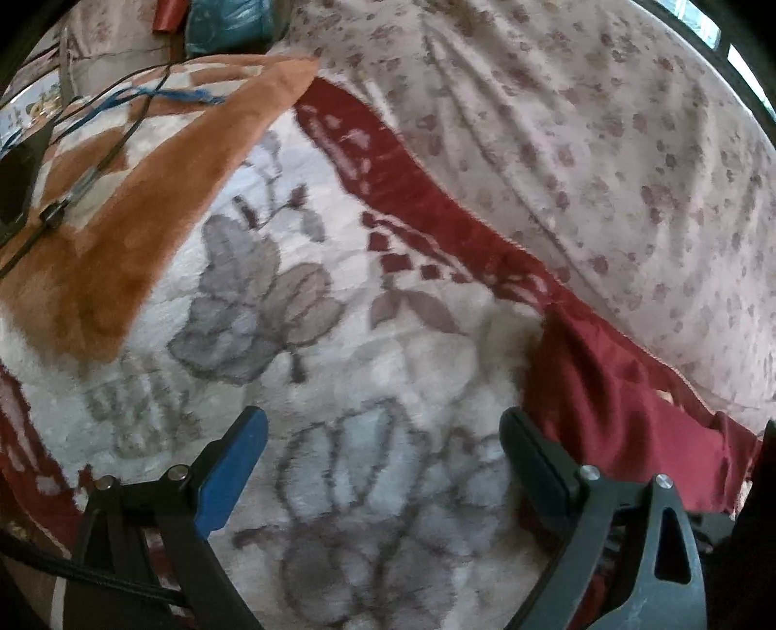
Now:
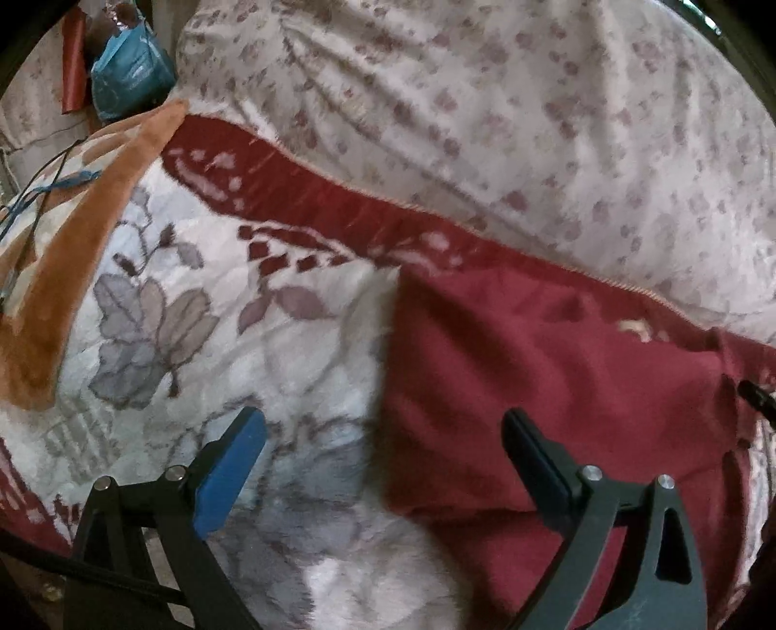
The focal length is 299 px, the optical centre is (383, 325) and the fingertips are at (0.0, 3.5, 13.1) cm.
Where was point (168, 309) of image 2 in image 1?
[279, 277]
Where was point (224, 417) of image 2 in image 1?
[362, 417]
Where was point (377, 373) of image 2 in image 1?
[519, 399]
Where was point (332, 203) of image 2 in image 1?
[449, 217]
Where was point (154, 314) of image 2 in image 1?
[263, 278]
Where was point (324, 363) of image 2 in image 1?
[466, 379]
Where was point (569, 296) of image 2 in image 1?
[630, 360]
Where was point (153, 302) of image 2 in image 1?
[265, 264]
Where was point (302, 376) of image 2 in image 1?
[447, 388]
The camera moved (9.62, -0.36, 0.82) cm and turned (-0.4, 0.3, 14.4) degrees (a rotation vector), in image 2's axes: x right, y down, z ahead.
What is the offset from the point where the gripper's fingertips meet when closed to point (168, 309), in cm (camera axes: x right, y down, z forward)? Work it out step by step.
Same point in image 1: (279, 277)
Lens distortion: too large to triangulate
Estimated depth ≈ 20.5 cm
Right of the camera ≈ -18.2 cm
Down from the camera ≈ -1.3 cm
Offset = (right, down, depth) - fingertips = (-18.2, -1.3, 20.5) - (0.0, 3.5, 13.1) = (-18.2, -4.8, 7.4) cm
Between the fingers? no
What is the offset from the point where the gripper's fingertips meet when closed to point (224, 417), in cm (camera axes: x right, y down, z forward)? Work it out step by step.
Same point in image 1: (362, 417)
Lens distortion: too large to triangulate
Estimated depth ≈ 15.2 cm
Right of the camera ≈ -9.4 cm
Down from the camera ≈ 5.5 cm
Offset = (right, down, depth) - fingertips = (-9.4, 5.5, 15.2) - (0.0, 3.5, 13.1) = (-9.4, 2.0, 2.1) cm
Between the fingers? no
